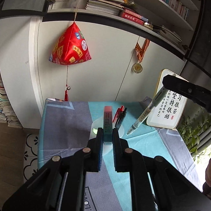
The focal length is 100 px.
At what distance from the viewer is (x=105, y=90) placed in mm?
649

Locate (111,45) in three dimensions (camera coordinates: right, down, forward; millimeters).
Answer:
(30, -306, 445)

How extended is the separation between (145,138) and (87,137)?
0.680 feet

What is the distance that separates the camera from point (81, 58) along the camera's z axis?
14.94 inches

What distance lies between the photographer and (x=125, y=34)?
407 millimetres

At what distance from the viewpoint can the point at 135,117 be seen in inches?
15.91

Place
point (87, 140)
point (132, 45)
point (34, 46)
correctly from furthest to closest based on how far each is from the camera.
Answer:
point (132, 45)
point (34, 46)
point (87, 140)

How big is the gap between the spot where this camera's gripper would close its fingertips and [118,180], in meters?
0.184

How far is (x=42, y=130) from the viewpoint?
10.11 inches

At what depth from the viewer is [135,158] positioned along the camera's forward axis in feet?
0.222

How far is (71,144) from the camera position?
25.7cm

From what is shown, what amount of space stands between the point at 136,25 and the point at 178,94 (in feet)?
1.364

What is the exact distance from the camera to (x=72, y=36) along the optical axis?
0.985 ft

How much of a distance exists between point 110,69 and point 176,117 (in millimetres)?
438

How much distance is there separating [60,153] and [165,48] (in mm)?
796

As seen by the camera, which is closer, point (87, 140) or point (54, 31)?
point (87, 140)

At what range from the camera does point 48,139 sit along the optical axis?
0.799 feet

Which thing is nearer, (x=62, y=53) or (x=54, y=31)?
(x=62, y=53)

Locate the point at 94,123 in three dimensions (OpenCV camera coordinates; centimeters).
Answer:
(-2.6, 4.1, 21.9)

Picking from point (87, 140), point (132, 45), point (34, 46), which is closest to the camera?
point (87, 140)

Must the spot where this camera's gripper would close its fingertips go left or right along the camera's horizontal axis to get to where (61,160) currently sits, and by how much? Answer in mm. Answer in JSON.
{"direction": "left", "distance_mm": 40}

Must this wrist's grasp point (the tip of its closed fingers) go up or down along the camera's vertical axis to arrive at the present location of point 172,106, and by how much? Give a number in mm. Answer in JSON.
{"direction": "up", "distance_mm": 33}

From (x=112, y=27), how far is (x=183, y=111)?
86.0cm

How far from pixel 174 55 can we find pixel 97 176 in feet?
2.730

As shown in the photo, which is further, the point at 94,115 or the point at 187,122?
the point at 187,122

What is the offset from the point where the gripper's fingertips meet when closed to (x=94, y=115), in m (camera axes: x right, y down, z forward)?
(-0.044, -0.001, 0.231)

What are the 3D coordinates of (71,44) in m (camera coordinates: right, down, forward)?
(-0.124, -0.217, 0.295)
